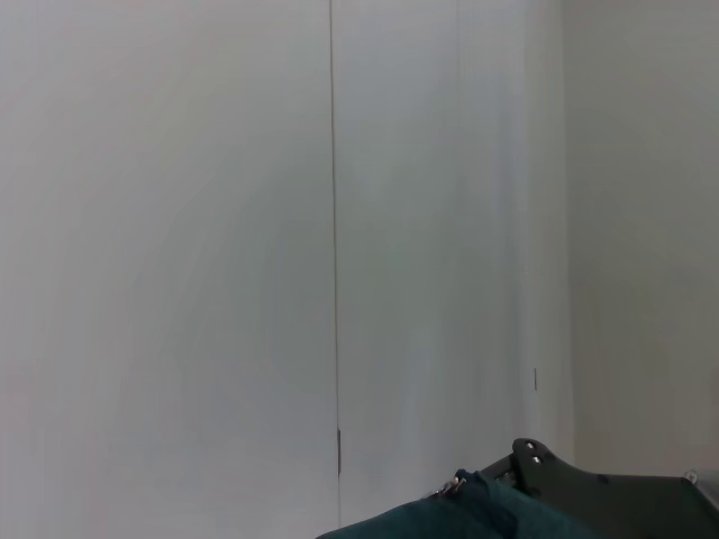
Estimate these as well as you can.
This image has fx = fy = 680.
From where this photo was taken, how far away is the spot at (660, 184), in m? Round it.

Looks like 1.68 m.

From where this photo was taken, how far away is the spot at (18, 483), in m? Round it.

Looks like 0.39 m.

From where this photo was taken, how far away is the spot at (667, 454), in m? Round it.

Looks like 1.66 m.

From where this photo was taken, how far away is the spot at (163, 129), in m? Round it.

Looks like 0.50 m.

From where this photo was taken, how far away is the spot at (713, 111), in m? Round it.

Looks like 1.63 m.

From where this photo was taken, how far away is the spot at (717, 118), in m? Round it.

Looks like 1.63 m.

